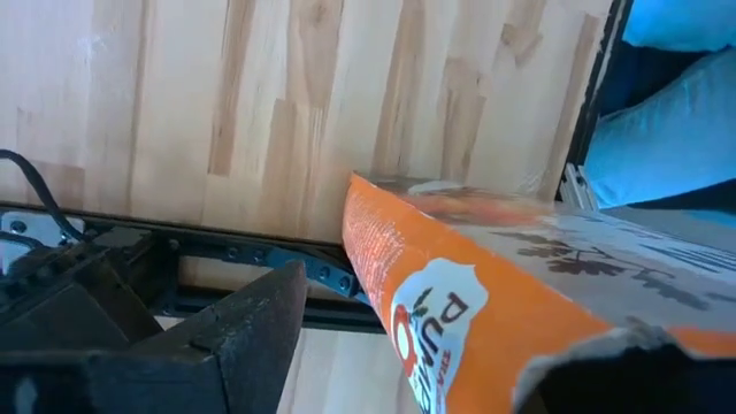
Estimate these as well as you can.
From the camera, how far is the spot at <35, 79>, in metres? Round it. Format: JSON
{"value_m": 0.26}
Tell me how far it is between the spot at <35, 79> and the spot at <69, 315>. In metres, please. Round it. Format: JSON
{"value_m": 0.21}
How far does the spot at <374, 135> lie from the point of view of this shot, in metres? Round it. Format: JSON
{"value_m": 0.32}
